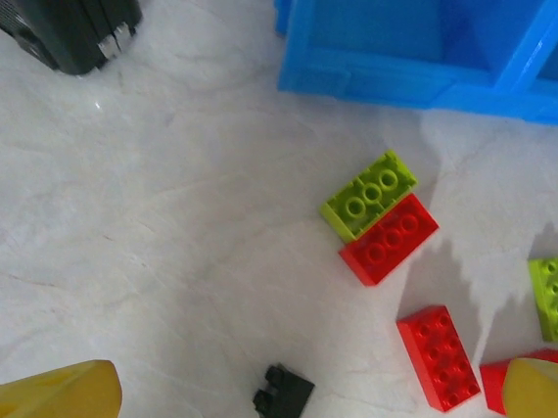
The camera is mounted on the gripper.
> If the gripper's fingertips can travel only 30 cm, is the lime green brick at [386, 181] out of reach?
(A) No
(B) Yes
A
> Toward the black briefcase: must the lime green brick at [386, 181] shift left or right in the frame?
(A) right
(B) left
B
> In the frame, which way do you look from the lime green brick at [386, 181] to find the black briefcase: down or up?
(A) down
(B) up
B
